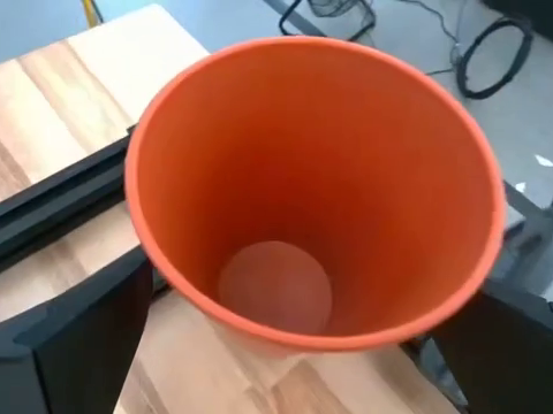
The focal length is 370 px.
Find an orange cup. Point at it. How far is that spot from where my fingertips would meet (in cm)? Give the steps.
Where the fingertips would meet: pixel (287, 275), depth ~ 11.0 cm
Orange cup: pixel (312, 177), depth ~ 12.1 cm
Ahead = object depth - fingertip depth = 12.1 - 11.0 = 1.1 cm
Right of the fingertips ~ 0.9 cm
Down from the fingertips ~ -3.0 cm
Straight-line distance = sqrt(ahead**2 + right**2 + down**2) = sqrt(1.1**2 + 0.9**2 + (-3.0)**2) = 3.3 cm
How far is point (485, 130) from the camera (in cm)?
134.7
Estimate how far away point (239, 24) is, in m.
1.560
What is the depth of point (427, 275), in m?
0.086
